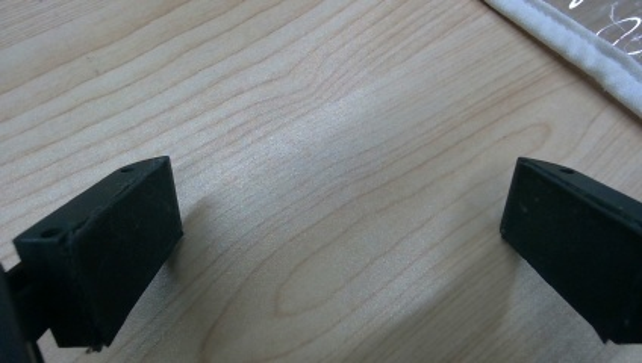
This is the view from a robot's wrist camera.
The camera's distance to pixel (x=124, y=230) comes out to 0.064 metres.
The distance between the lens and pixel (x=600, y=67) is 0.110 metres.
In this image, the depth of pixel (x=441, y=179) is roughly 0.102 metres.
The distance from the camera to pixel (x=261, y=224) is 0.096 metres.
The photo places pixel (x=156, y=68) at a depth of 0.115 metres.
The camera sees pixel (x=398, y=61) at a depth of 0.119 metres.
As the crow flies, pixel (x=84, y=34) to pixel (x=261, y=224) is 0.099 metres.
